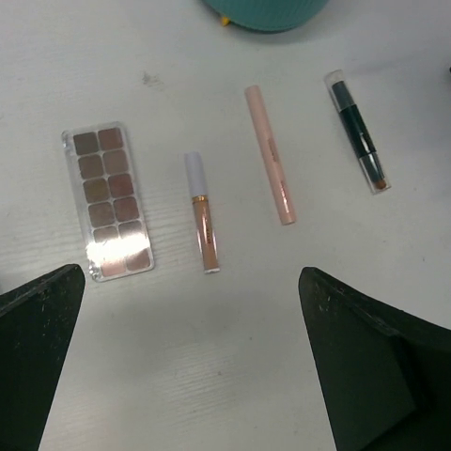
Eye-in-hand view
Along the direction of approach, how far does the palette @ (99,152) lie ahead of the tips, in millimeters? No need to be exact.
169
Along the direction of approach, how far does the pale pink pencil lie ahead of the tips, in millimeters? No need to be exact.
197
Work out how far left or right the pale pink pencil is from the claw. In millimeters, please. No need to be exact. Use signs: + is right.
61
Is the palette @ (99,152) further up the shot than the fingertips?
yes
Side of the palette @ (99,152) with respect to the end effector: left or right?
left
